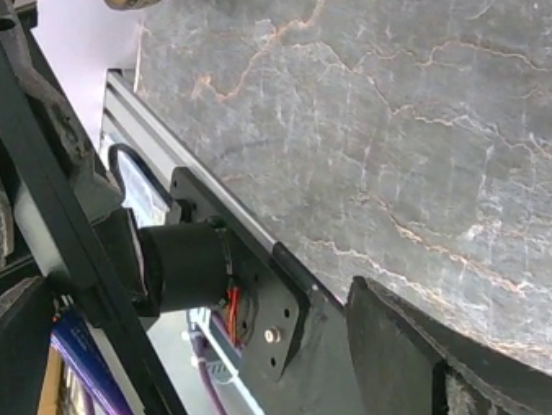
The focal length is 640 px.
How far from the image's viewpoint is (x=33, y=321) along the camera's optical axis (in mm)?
127

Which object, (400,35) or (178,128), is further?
(178,128)

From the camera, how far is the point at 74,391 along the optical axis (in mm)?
904

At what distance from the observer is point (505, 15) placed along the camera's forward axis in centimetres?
27.0

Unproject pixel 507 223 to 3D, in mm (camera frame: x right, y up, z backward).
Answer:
(96, -7, -277)

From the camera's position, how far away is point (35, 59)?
208 millimetres

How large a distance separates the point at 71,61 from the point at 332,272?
0.410 metres

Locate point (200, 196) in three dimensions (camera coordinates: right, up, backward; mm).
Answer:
(-60, 8, -494)

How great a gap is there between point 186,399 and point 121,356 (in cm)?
45.3

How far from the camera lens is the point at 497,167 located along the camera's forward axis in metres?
0.279

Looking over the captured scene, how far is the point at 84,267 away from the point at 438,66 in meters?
0.218

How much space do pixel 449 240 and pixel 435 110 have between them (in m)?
0.061

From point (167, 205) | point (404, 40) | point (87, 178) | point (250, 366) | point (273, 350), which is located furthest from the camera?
point (167, 205)

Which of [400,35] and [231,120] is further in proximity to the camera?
[231,120]

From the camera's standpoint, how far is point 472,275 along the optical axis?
0.293 metres

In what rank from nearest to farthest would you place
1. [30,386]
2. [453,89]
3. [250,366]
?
[30,386]
[453,89]
[250,366]

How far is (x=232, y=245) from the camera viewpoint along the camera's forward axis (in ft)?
1.471

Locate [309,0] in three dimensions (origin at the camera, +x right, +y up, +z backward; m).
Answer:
(0.019, 0.121, -0.379)

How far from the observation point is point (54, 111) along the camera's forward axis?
0.131 metres

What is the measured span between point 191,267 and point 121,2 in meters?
0.209

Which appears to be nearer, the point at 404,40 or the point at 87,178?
the point at 87,178

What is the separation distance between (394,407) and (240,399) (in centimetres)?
38.1

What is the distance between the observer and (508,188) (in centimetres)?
27.5
